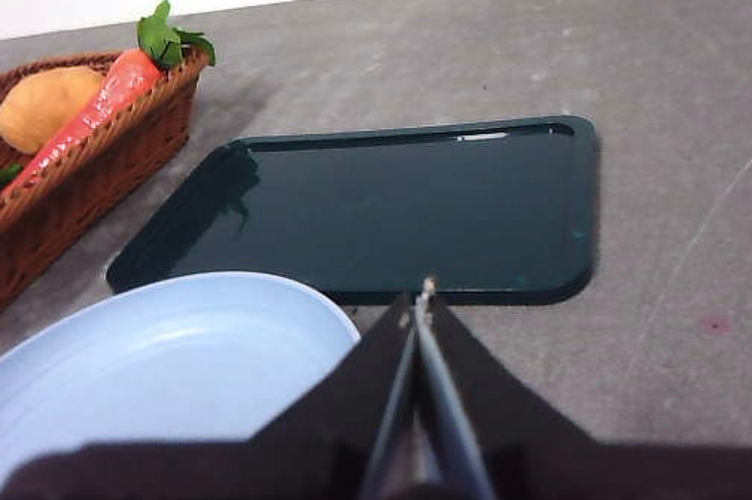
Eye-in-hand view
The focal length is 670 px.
[INFO] end effector tip to the black tray located at <392, 206> distance: 26.3 cm.
[INFO] side offset the blue plate located at <121, 380>: 13.6 cm to the left.
[INFO] TCP vertical move in camera frame for the blue plate located at <121, 380>: Down.
